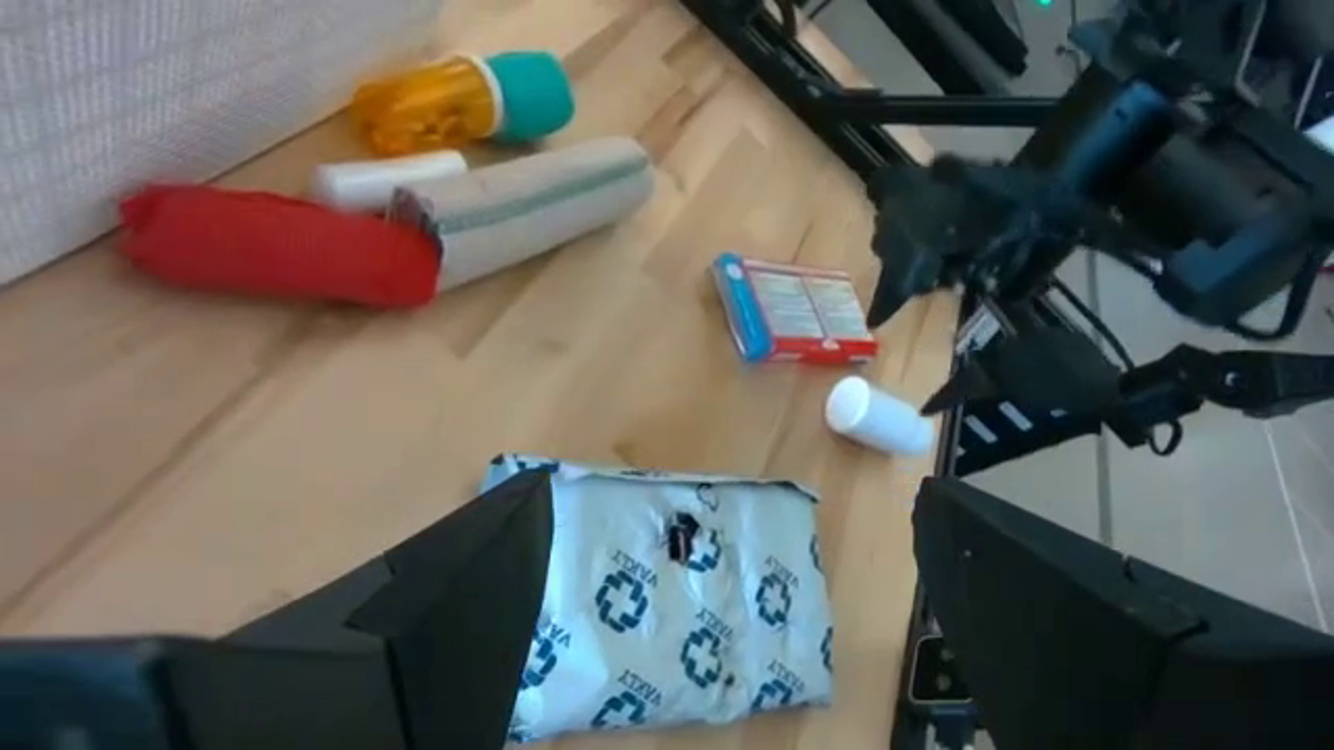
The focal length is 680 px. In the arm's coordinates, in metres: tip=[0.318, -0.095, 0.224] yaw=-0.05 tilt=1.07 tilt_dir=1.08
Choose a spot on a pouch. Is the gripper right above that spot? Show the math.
Pouch: pixel (668, 605)
Where the gripper would land: (340, 682)
Gap right in the image ≈ 0.122 m
Gap up in the image ≈ 0.038 m
Image right, in the arm's axes = (cos(yaw), sin(yaw)) = (cos(-0.05), sin(-0.05)) = (0.999, -0.050)
Image up, in the arm's axes = (-sin(yaw), cos(yaw)) = (0.050, 0.999)
Move = gap right × image right + gap up × image up = 0.122 × (0.999, -0.050) + 0.038 × (0.050, 0.999) = (0.124, 0.032) m
New position = tip + move = (0.318, -0.095) + (0.124, 0.032) = (0.442, -0.063) m
Distance to move = √(0.124² + 0.032²) = 0.128 m
Lined up (within 0.02 m)? 0.128 ≥ 0.02, so no
